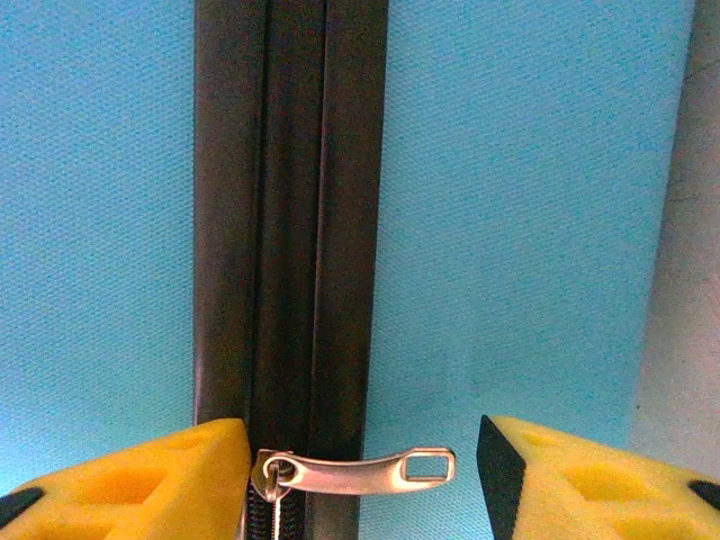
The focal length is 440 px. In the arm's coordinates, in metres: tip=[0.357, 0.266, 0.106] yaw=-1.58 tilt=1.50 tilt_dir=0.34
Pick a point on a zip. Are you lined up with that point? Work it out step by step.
Zip: pixel (278, 473)
Where the gripper would land if lowered vertically: (361, 438)
Error right in the picture ~ -0.006 m
Error up in the picture ~ -0.006 m
Picture right, in the arm's axes = (cos(yaw), sin(yaw)) = (cos(-1.58), sin(-1.58)) = (-0.009, -1.000)
Picture up, in the arm's axes = (-sin(yaw), cos(yaw)) = (1.000, -0.009)
Move = error right * picture right + error up * picture up = -0.006 * (-0.009, -1.000) + (-0.006) * (1.000, -0.009) = (-0.006, 0.006) m
New position = tip + move = (0.357, 0.266) + (-0.006, 0.006) = (0.351, 0.272) m
Length of the move = sqrt((-0.006)**2 + 0.006**2) = 0.008 m
Lined up (within 0.02 m)? 0.008 < 0.02, so yes
